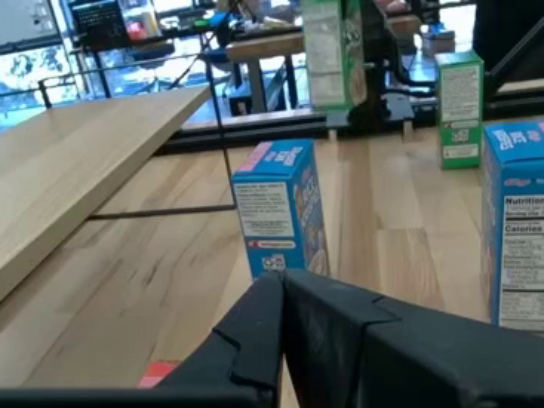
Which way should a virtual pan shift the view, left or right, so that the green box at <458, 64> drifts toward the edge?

left

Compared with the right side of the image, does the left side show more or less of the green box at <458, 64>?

less

